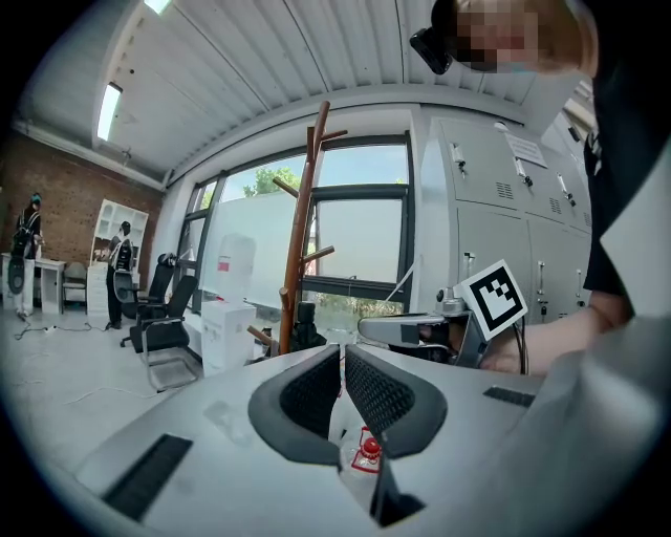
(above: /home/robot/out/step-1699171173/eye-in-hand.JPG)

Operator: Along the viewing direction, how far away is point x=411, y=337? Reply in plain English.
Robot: It's about 15.5 centimetres away.
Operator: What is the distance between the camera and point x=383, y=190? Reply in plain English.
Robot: It's roughly 120.6 centimetres from the lens.
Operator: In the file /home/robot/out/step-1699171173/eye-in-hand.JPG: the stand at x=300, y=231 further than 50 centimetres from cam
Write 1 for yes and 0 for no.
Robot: 0
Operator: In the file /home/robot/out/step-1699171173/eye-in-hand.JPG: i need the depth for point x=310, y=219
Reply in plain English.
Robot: Roughly 142.5 centimetres.
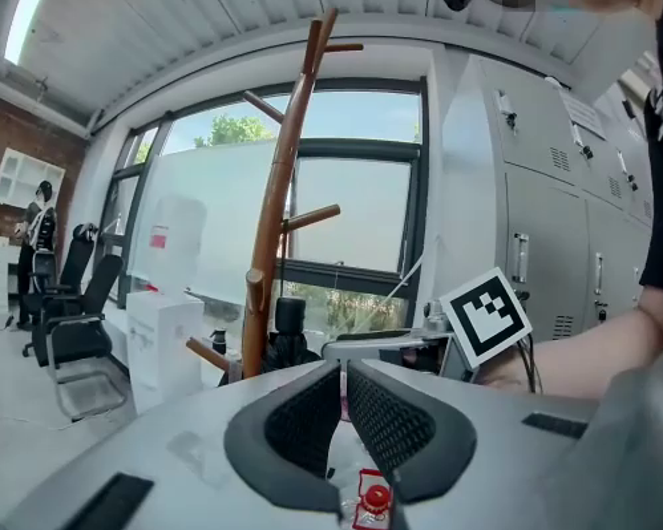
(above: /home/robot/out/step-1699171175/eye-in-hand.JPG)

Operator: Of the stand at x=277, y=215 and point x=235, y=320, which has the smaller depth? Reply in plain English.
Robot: Looks like the stand at x=277, y=215.
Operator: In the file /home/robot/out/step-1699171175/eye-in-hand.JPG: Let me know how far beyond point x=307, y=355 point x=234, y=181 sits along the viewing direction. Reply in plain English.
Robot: Close to 113.1 centimetres.
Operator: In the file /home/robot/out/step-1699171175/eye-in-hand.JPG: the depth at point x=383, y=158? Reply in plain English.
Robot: Point x=383, y=158 sits about 117.3 centimetres away.
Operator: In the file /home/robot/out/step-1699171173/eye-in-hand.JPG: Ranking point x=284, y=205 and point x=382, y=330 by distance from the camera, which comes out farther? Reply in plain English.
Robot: Point x=284, y=205 is more distant.
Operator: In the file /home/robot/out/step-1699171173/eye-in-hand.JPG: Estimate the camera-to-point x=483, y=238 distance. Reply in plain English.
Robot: I'd say 38.4 centimetres.
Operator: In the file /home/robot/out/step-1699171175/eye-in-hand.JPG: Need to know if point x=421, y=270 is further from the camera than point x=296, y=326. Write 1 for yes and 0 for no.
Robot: 1
